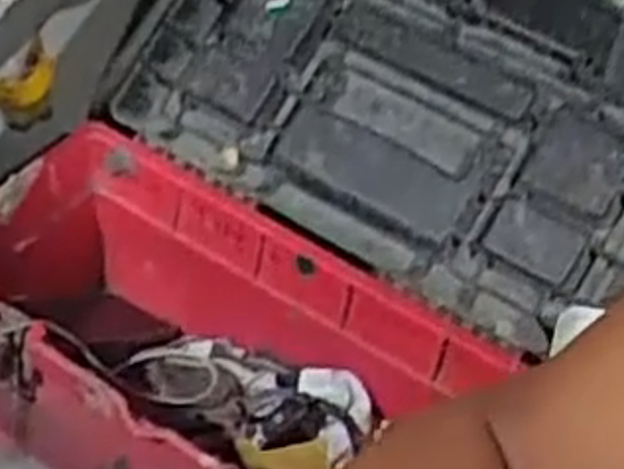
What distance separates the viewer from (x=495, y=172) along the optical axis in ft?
3.069

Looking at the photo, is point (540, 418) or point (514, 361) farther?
point (514, 361)

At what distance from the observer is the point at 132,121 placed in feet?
3.261

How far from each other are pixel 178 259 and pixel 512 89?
0.909 ft

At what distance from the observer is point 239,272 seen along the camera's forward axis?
0.950 meters

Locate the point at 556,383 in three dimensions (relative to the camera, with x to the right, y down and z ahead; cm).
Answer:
(7.8, 4.7, 40.8)

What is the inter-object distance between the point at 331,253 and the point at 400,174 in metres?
0.082

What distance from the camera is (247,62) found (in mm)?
987

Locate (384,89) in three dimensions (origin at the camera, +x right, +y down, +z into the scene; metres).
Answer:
(0.055, -0.108, 0.970)

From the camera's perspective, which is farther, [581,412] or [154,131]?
[154,131]

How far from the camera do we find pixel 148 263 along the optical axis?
976 mm

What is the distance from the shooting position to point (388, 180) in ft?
3.100

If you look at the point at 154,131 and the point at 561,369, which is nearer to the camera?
the point at 561,369

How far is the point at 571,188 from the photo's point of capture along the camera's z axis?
91.3 cm

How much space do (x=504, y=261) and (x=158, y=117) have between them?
0.958 feet

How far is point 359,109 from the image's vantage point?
971mm

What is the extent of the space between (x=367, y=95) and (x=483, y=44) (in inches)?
3.68

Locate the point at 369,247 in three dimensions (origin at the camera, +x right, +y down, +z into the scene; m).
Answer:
(0.041, 0.009, 0.935)

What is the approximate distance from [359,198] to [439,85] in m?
0.106

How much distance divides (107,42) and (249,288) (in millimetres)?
289

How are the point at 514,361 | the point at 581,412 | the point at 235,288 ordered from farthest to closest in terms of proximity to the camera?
the point at 235,288 > the point at 514,361 > the point at 581,412

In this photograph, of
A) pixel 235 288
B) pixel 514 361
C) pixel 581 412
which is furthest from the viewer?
pixel 235 288

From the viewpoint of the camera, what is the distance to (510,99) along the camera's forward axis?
93.7 centimetres
